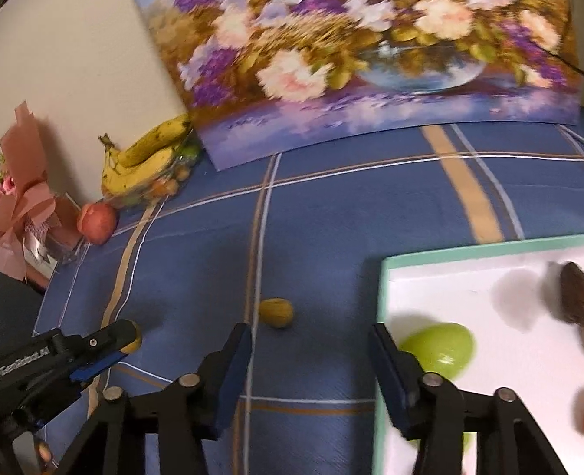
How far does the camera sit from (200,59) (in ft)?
0.891

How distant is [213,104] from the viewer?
31.4 cm

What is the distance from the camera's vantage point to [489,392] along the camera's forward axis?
116mm

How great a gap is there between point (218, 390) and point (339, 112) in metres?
0.320

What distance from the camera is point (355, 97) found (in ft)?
0.938

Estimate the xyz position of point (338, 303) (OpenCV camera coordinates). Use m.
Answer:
(0.035, 0.050, 0.198)

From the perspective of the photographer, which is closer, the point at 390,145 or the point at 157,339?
the point at 157,339

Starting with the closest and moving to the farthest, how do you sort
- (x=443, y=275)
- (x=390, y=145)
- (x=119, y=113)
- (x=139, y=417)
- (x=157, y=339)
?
(x=139, y=417), (x=443, y=275), (x=157, y=339), (x=390, y=145), (x=119, y=113)

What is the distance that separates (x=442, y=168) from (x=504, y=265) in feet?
0.400

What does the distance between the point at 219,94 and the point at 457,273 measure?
335mm

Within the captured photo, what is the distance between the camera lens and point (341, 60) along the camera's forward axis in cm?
25.8

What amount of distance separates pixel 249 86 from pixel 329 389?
334mm

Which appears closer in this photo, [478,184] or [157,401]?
[157,401]

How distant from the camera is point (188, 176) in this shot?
41.2 centimetres

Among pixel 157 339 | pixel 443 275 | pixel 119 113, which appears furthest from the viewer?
pixel 119 113

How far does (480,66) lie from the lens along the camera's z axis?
217mm

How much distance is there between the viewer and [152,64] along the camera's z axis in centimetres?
31.9

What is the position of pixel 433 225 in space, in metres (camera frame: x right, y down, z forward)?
(0.119, -0.012, 0.202)

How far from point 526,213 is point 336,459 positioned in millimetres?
256

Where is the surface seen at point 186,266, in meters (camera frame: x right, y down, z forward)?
(-0.119, 0.031, 0.283)

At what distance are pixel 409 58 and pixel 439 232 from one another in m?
0.213

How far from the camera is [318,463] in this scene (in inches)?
5.15

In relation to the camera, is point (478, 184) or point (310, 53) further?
point (310, 53)
